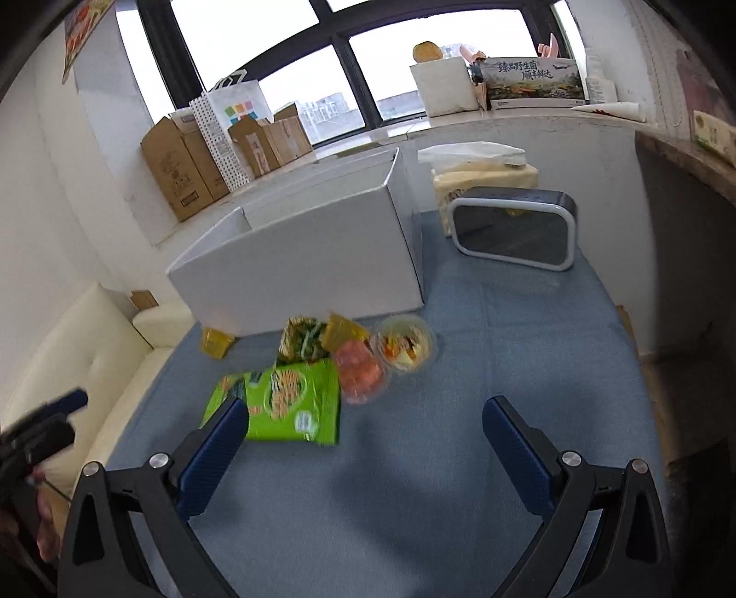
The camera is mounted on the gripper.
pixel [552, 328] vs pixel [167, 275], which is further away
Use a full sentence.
Comparing pixel [167, 275] and pixel [552, 328], the more distant object is pixel [167, 275].
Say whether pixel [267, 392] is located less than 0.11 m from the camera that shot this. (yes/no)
No.
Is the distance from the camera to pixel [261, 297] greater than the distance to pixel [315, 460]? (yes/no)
Yes.
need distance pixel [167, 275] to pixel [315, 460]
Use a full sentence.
Pixel [315, 460] lies at a distance from pixel [167, 275] of about 0.275 m.
